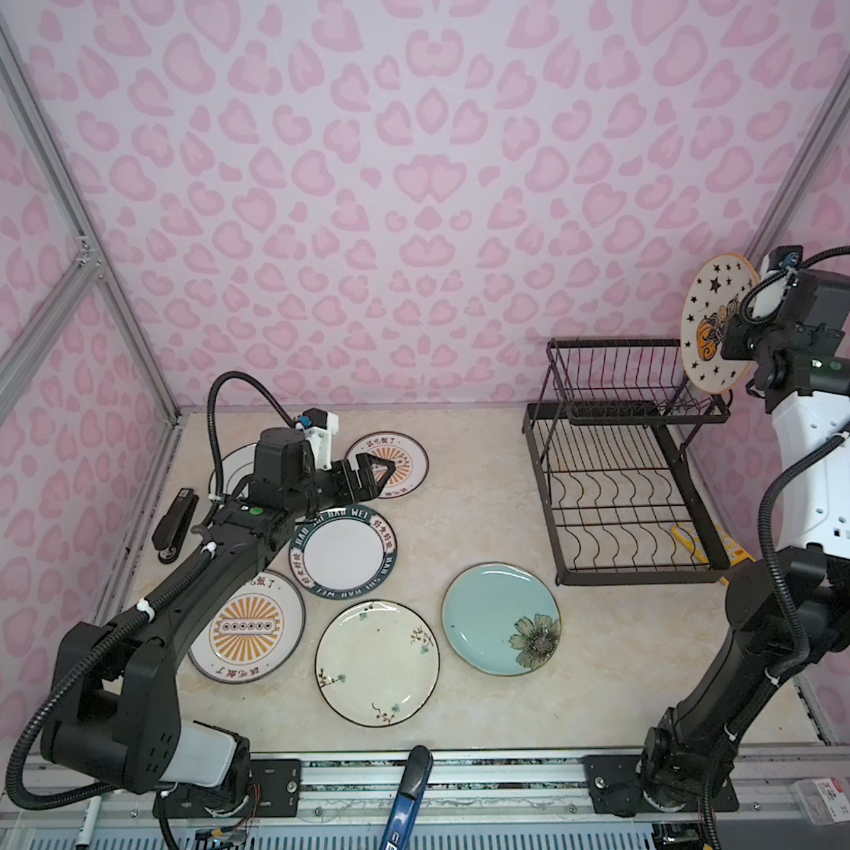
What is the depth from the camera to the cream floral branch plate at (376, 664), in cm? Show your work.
Edge pixels: (332, 708), (421, 620)
True span: about 19.5 cm
Apparent span = sqrt((421 - 332)^2 + (708 - 620)^2) = 125 px
Focal length: about 530 px
Distance from the camera = focal length * true span / apparent span = 530 * 19.5 / 125 = 82.7 cm
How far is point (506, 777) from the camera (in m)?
0.764
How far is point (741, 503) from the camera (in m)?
1.062
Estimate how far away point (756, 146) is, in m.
0.842
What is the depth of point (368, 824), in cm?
72.4
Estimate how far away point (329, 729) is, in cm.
80.2
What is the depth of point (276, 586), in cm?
93.7
